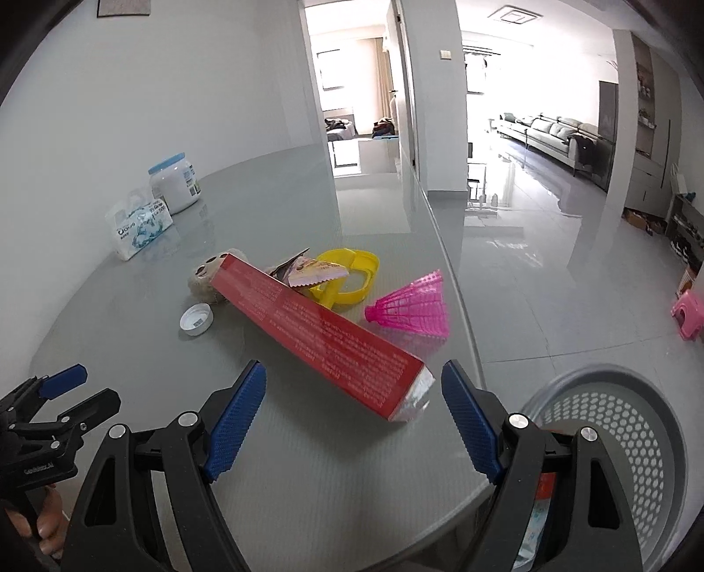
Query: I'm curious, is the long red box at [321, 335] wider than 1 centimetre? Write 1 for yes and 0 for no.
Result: 1
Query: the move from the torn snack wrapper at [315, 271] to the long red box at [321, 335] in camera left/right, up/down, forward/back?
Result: 0.8 centimetres right, 4.0 centimetres down, 3.1 centimetres back
